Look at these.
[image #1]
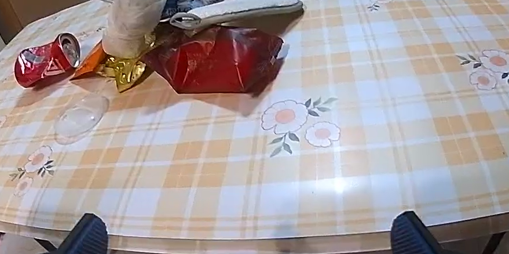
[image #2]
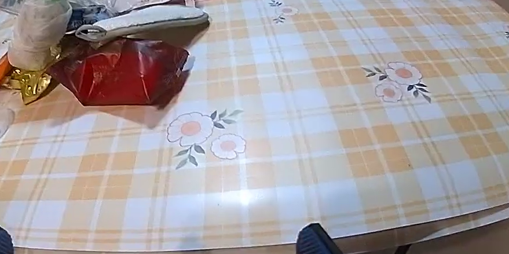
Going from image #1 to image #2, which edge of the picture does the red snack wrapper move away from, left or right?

Right.

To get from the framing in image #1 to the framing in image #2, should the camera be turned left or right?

Right.

